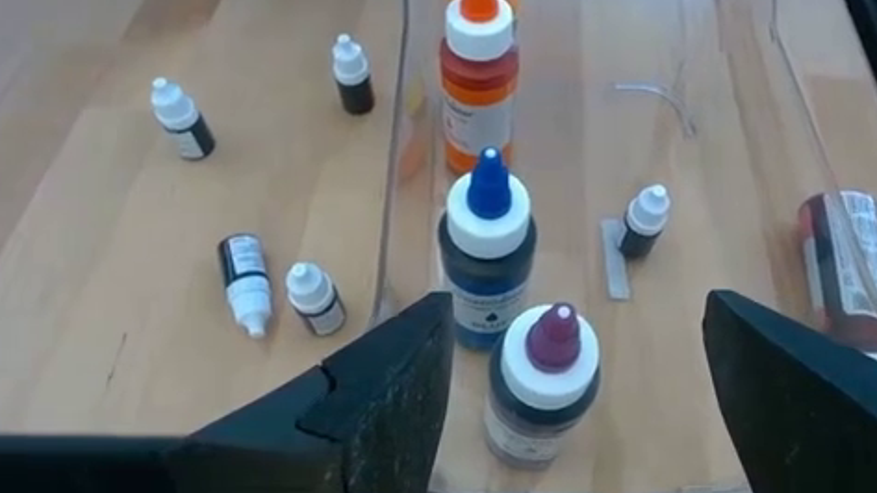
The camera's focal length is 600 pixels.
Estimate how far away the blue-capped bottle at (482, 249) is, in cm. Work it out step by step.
True span ≈ 3.3 cm
Edge pixels: (441, 257), (534, 240)
Span in pixels = √((534 − 441)² + (257 − 240)²) = 95 px
Depth = focal length × true span / span in pixels = 600 × 3.3 / 95 = 20.8 cm
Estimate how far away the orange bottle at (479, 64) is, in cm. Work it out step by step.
True span ≈ 3.4 cm
Edge pixels: (440, 64), (518, 64)
Span in pixels = 518 − 440 = 78 px
Depth = focal length × true span / span in pixels = 600 × 3.4 / 78 = 26.2 cm
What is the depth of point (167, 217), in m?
0.299
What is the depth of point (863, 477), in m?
0.063
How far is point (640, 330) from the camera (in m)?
0.280
